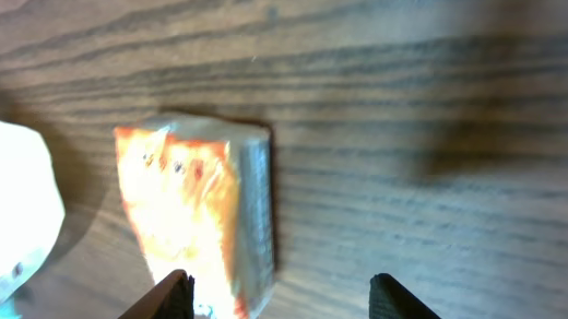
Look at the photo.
the spot at pixel (x=106, y=274) depth from viewpoint:
22.3 cm
the spot at pixel (x=187, y=85) depth value:
13.3 cm
the spot at pixel (x=182, y=72) camera range:
13.1 cm
the spot at pixel (x=452, y=283) depth from viewpoint:
11.8 cm
nearest pick (the spot at pixel (x=488, y=288), the spot at pixel (x=271, y=266)):
The spot at pixel (x=488, y=288)
depth to the spot at pixel (x=104, y=16):
13.7 cm
Euclidean distance the spot at pixel (x=182, y=72) to the spot at pixel (x=104, y=16):
4.0 cm
3D dist the spot at pixel (x=187, y=85) to the spot at pixel (x=488, y=288):
12.6 cm
